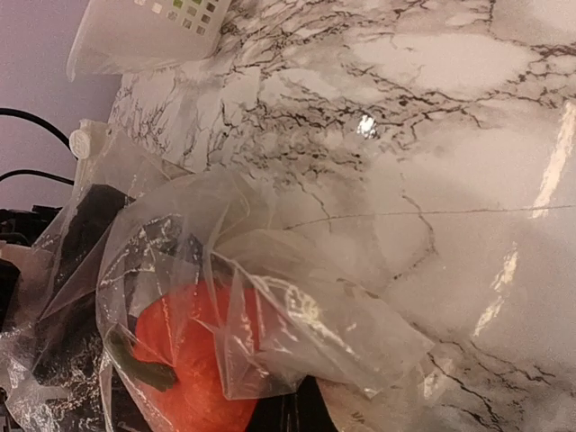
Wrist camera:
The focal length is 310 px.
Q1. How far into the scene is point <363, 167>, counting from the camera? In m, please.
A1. 0.113 meters

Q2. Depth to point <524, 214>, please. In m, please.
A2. 0.069 meters

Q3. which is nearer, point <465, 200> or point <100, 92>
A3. Point <465, 200>

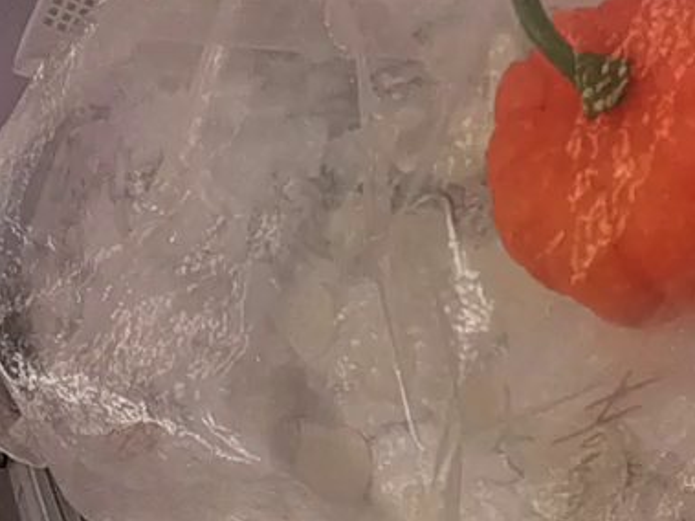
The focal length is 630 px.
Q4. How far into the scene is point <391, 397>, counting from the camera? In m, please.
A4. 0.210 meters

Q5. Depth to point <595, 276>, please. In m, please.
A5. 0.116 meters

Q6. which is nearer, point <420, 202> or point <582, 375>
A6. Point <582, 375>

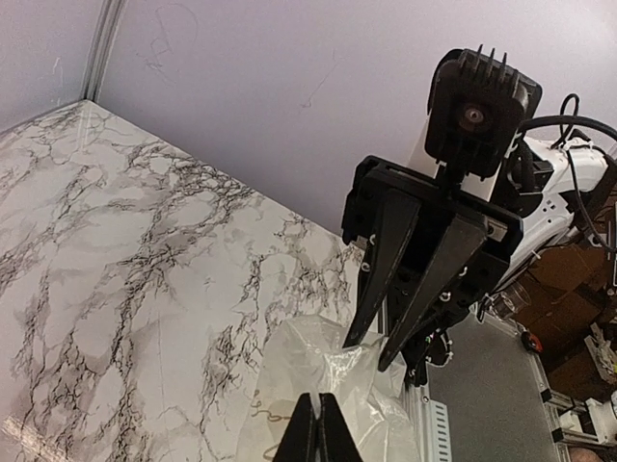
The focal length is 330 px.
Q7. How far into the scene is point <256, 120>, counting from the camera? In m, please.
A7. 0.566 meters

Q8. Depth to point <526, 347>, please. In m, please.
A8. 0.699 meters

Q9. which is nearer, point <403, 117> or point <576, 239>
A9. Point <576, 239>

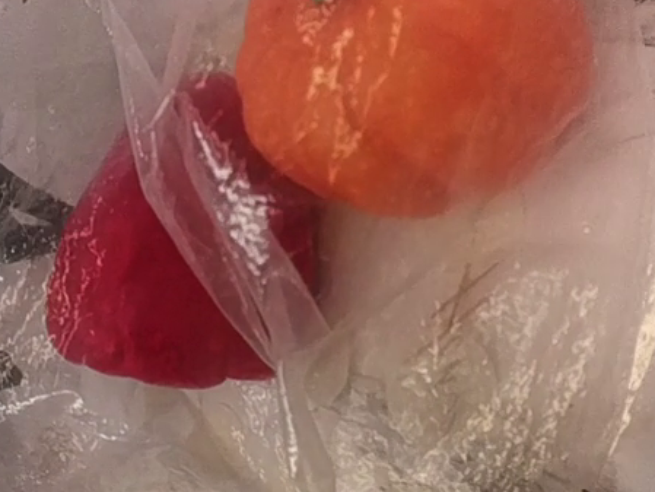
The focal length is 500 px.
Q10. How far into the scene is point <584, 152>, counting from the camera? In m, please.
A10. 0.103 meters

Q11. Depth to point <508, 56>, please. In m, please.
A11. 0.086 meters

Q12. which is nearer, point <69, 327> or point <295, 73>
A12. Point <295, 73>

